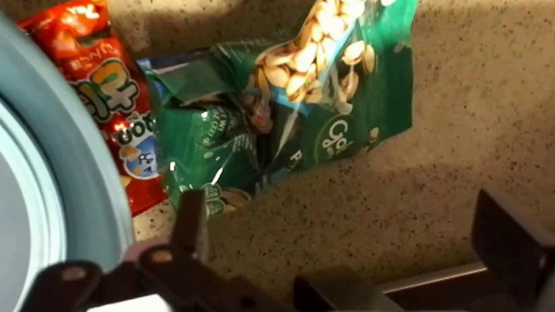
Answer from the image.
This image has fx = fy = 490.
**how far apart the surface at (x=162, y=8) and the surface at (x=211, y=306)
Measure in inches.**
About 10.4 in

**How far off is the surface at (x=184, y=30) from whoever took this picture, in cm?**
About 32.2 cm

